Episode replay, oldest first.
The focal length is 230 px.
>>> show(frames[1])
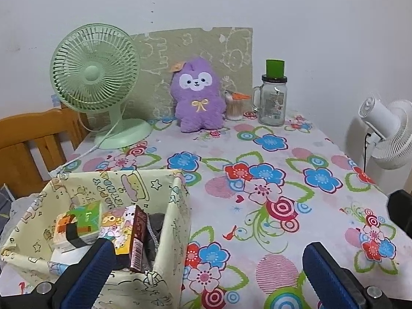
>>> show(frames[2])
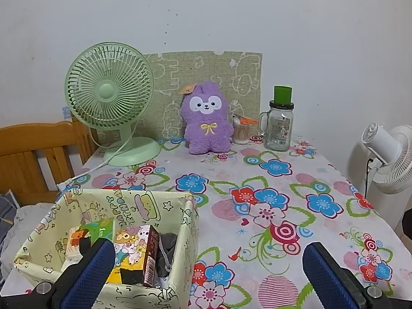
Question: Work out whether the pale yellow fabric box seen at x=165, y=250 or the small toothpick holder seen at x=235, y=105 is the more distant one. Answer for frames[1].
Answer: I'd go with the small toothpick holder.

